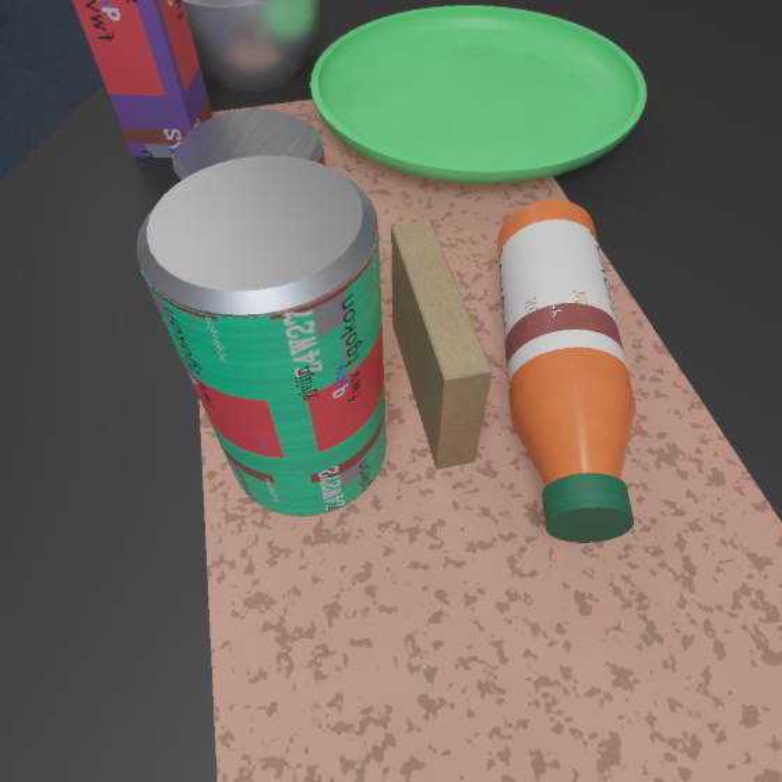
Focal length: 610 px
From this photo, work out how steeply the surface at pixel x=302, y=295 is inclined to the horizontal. 46°
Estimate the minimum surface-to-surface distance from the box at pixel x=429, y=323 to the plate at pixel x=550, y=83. 9.5 centimetres
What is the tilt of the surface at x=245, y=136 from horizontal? 0°
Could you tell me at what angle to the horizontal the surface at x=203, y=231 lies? 0°
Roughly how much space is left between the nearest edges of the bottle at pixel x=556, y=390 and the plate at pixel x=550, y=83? 5.7 centimetres
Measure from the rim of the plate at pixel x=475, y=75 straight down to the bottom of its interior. 1.9 centimetres
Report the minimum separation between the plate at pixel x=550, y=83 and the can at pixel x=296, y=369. 14.7 centimetres
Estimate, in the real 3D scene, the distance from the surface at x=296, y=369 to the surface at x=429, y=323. 6.9 centimetres
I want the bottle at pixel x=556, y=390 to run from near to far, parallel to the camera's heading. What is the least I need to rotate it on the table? 4°
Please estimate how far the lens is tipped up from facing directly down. 37°
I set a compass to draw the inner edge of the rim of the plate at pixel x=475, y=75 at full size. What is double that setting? 21.1 centimetres
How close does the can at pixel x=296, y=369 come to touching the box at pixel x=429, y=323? 1.7 centimetres
